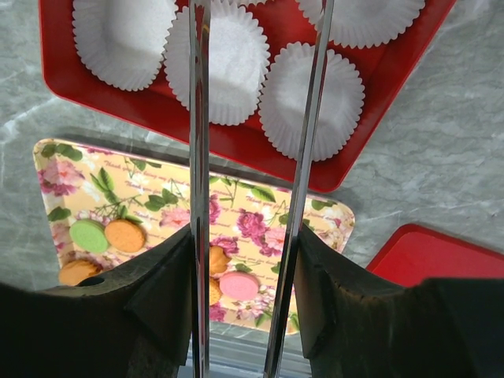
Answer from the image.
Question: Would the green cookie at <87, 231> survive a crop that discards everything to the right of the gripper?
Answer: yes

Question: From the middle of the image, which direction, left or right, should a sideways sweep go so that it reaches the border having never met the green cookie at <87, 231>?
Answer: right

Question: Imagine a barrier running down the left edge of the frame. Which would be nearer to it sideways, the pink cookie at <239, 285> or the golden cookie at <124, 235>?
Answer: the golden cookie

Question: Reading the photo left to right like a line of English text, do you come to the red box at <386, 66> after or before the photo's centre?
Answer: after

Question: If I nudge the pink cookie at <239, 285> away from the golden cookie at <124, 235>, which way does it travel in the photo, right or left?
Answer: right

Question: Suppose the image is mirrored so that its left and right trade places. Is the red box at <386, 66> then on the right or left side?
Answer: left

